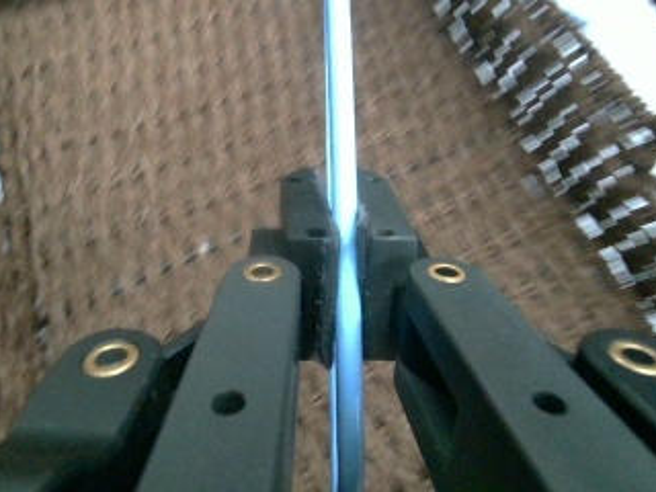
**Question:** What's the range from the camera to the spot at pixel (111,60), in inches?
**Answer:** ~8.8 inches.

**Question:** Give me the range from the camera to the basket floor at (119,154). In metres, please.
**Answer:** ~0.204 metres.

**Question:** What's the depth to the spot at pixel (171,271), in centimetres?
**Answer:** ~18.9 centimetres.

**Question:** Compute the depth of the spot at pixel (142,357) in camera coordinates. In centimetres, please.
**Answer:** ~6.2 centimetres.

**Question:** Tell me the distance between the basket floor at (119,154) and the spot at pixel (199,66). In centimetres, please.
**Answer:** ~6.4 centimetres.

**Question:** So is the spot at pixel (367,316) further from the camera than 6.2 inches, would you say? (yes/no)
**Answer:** No.

